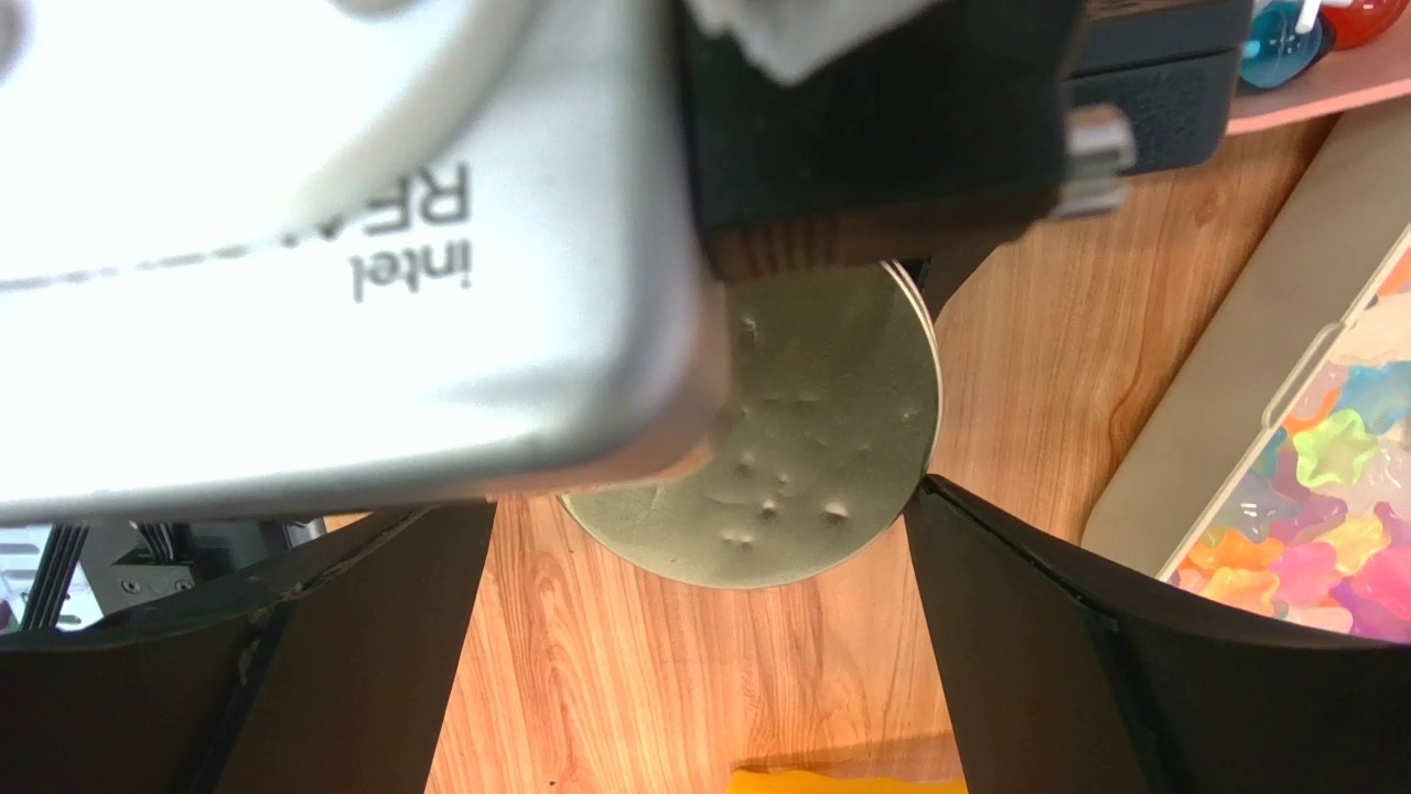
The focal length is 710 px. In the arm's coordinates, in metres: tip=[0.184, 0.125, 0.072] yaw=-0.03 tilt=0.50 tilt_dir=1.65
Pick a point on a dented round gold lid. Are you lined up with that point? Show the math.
Dented round gold lid: at (800, 489)
Going straight down, the gripper lands at: (708, 373)
Offset right in the picture ~ 0.022 m
Offset up in the picture ~ 0.002 m
Picture right, in the arm's axes = (cos(yaw), sin(yaw)) = (cos(-0.03), sin(-0.03)) = (1.000, -0.030)
Picture up, in the arm's axes = (-sin(yaw), cos(yaw)) = (0.030, 1.000)
Move = offset right * picture right + offset up * picture up = 0.022 * (1.000, -0.030) + 0.002 * (0.030, 1.000) = (0.022, 0.001) m
Target = tip + move = (0.184, 0.125) + (0.022, 0.001) = (0.206, 0.126) m
Distance to move = sqrt(0.022**2 + 0.001**2) = 0.022 m
Lined up (within 0.02 m)? 0.022 >= 0.02, so no
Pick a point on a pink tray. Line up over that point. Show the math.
Pink tray: at (1359, 78)
Going straight down, the gripper lands at: (708, 373)
Offset right in the picture ~ 0.132 m
Offset up in the picture ~ 0.076 m
Picture right, in the arm's axes = (cos(yaw), sin(yaw)) = (cos(-0.03), sin(-0.03)) = (1.000, -0.030)
Picture up, in the arm's axes = (-sin(yaw), cos(yaw)) = (0.030, 1.000)
Move = offset right * picture right + offset up * picture up = 0.132 * (1.000, -0.030) + 0.076 * (0.030, 1.000) = (0.134, 0.072) m
Target = tip + move = (0.184, 0.125) + (0.134, 0.072) = (0.318, 0.197) m
Distance to move = sqrt(0.134**2 + 0.072**2) = 0.152 m
Already lined up (within 0.02 m)? 0.152 >= 0.02, so no
